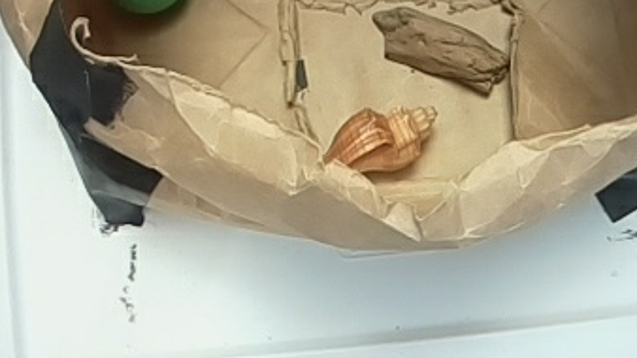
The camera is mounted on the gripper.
- If y coordinates were measured upward from the bottom edge of the photo, which of the seashell or the bark would have the smaller y?
- the seashell
- If a banner gradually covered the image from the top down, which of the seashell or the bark would be hidden first?
- the bark
- Would cropping away the left half of the photo leave the bark in it?
- yes
- Turning the camera which way, right or left, would succeed in moving the bark toward the centre of the frame?
- right
